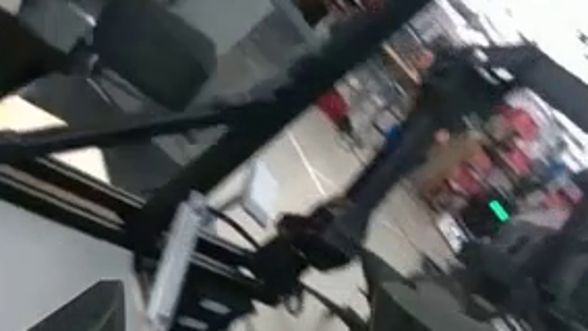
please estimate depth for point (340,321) approximately 3.32 m
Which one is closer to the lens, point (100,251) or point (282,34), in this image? point (100,251)
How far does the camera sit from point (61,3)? approximately 0.22 m
